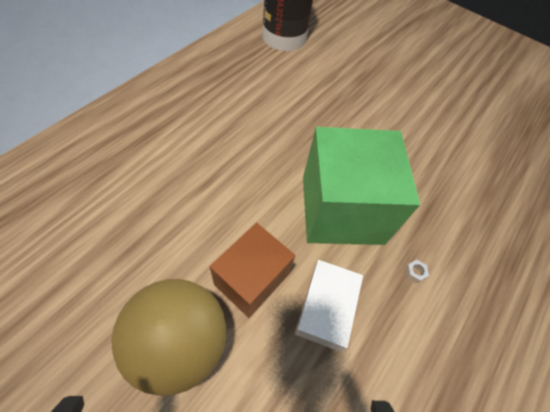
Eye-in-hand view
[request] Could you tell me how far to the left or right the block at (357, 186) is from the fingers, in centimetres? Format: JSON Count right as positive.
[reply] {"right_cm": 6.4}
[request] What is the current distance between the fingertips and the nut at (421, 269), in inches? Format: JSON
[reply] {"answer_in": 6.9}
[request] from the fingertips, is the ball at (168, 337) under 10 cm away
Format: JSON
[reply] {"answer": true}
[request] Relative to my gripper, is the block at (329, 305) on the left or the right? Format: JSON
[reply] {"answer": "right"}
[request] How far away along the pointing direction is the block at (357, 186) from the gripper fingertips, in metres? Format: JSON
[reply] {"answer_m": 0.113}
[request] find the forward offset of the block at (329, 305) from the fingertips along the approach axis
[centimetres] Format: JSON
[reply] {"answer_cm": 9.5}
